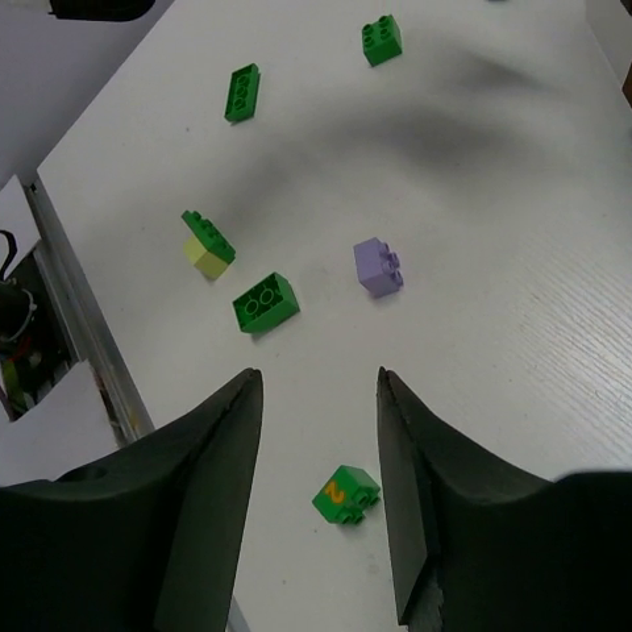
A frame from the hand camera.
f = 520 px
- With the green lego seen at (381, 36) as the reference, is the pale purple brick seen at (377, 263) down or up on screen?
- down
- Alignment check: must the green lego seen at (381, 36) move left or right in the picture to be in line with the fixed gripper?
- left
- Tell me if the fingertips are on the left or right side of the pale purple brick seen at (377, 263) as seen in the image.
- left
